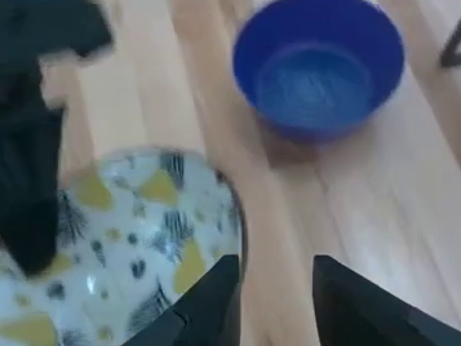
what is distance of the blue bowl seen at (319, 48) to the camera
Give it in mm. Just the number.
332
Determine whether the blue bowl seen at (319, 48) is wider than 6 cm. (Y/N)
Y
